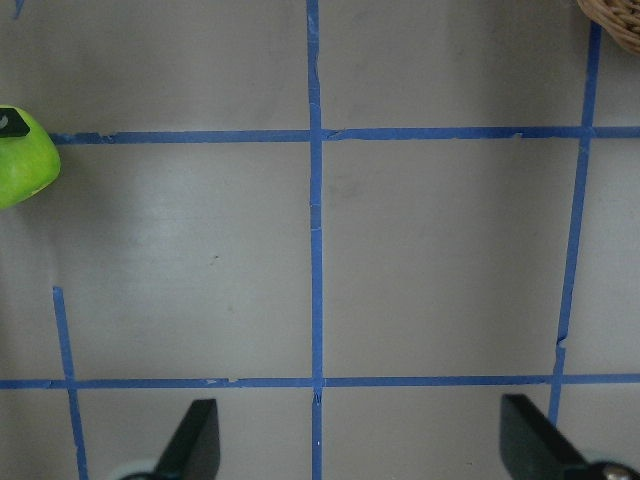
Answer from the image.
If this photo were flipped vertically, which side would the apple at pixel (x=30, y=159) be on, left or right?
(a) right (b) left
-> (b) left
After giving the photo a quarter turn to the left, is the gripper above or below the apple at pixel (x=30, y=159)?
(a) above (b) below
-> (a) above
